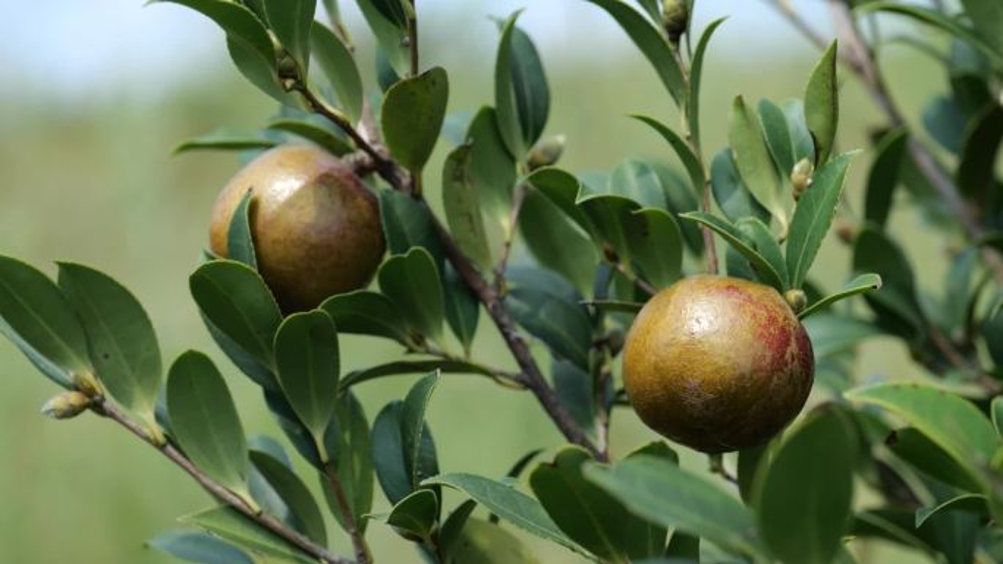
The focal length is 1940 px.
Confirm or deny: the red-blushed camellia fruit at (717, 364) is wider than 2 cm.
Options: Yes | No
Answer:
Yes
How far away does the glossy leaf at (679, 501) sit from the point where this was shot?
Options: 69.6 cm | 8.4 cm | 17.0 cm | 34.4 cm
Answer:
34.4 cm
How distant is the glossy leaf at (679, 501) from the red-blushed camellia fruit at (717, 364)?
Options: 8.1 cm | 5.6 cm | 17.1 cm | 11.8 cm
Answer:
8.1 cm
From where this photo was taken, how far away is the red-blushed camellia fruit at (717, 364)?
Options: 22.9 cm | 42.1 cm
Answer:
42.1 cm
